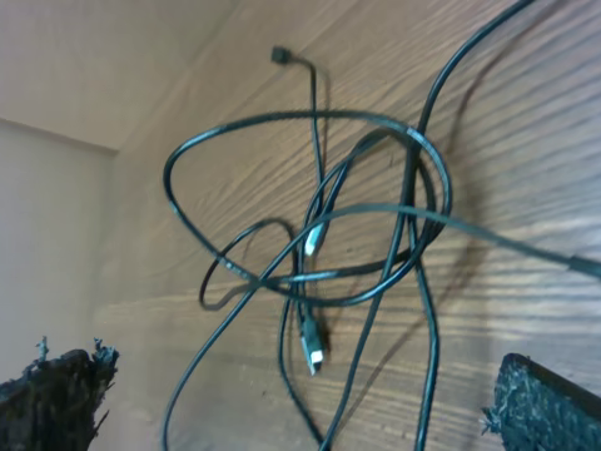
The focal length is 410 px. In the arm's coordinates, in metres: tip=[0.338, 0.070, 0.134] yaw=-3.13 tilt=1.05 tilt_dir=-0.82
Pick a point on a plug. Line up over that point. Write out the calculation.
Plug: pixel (311, 337)
Going straight down, the gripper lands at: (546, 354)
Gap right in the picture ≈ -0.161 m
Gap up in the picture ≈ 0.006 m
Picture right, in the arm's axes = (cos(yaw), sin(yaw)) = (cos(-3.13), sin(-3.13)) = (-1.000, -0.012)
Picture up, in the arm's axes = (-sin(yaw), cos(yaw)) = (0.012, -1.000)
Move = gap right · picture right + gap up · picture up = -0.161 · (-1.000, -0.012) + 0.006 · (0.012, -1.000) = (0.161, -0.004) m
Target = tip + move = (0.338, 0.070) + (0.161, -0.004) = (0.499, 0.066) m
Length of the move = √(0.161² + (-0.004)²) = 0.161 m
Already lined up (within 0.02 m)? 0.161 ≥ 0.02, so no
